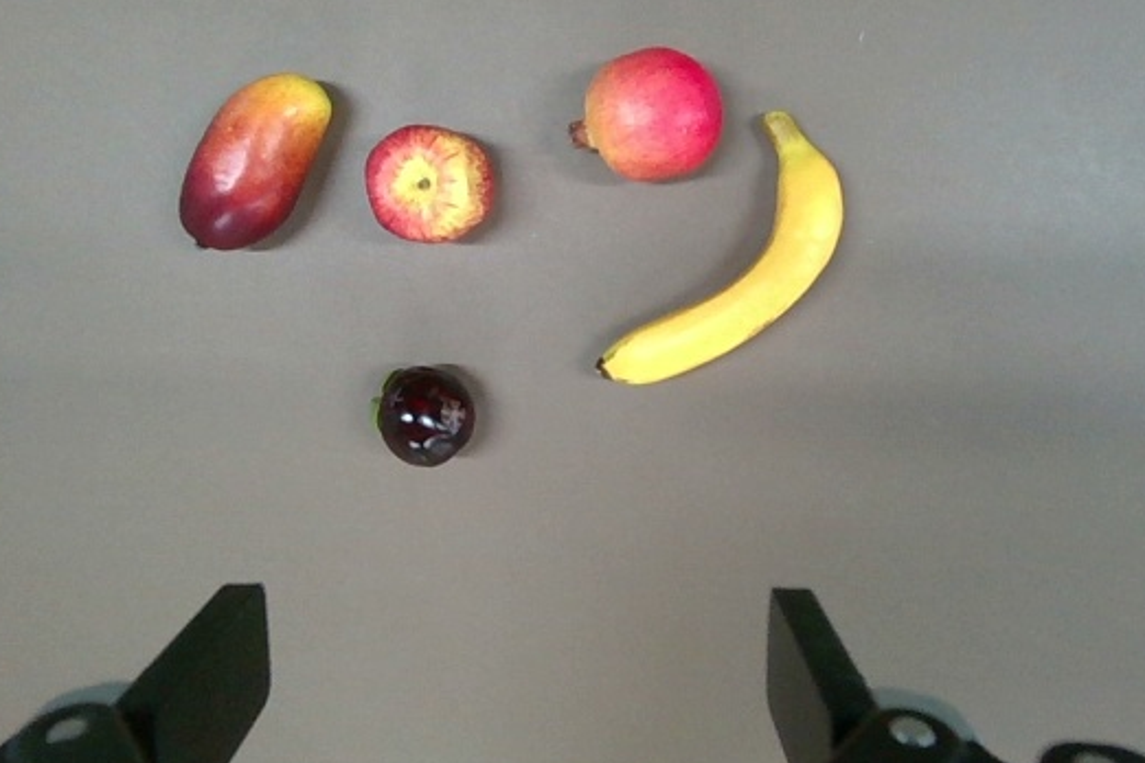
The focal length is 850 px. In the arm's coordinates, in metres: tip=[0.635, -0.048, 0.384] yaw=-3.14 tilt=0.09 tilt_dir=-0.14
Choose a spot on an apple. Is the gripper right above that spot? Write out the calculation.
Apple: at (433, 185)
Going straight down, the gripper lands at: (608, 366)
Gap right in the image ~ -0.095 m
Gap up in the image ~ 0.110 m
Image right, in the arm's axes = (cos(yaw), sin(yaw)) = (cos(-3.14), sin(-3.14)) = (-1.000, -0.002)
Image up, in the arm's axes = (-sin(yaw), cos(yaw)) = (0.002, -1.000)
Move = gap right * image right + gap up * image up = -0.095 * (-1.000, -0.002) + 0.110 * (0.002, -1.000) = (0.095, -0.110) m
New position = tip + move = (0.635, -0.048) + (0.095, -0.110) = (0.730, -0.158) m
Length of the move = sqrt(0.095**2 + (-0.110)**2) = 0.145 m
Lined up (within 0.02 m)? 0.145 >= 0.02, so no
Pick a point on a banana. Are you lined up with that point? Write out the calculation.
Banana: at (775, 275)
Going straight down, the gripper lands at: (608, 366)
Gap right in the image ~ 0.099 m
Gap up in the image ~ 0.055 m
Image right, in the arm's axes = (cos(yaw), sin(yaw)) = (cos(-3.14), sin(-3.14)) = (-1.000, -0.002)
Image up, in the arm's axes = (-sin(yaw), cos(yaw)) = (0.002, -1.000)
Move = gap right * image right + gap up * image up = 0.099 * (-1.000, -0.002) + 0.055 * (0.002, -1.000) = (-0.099, -0.055) m
New position = tip + move = (0.635, -0.048) + (-0.099, -0.055) = (0.536, -0.103) m
Length of the move = sqrt((-0.099)**2 + (-0.055)**2) = 0.113 m
Lined up (within 0.02 m)? 0.113 >= 0.02, so no
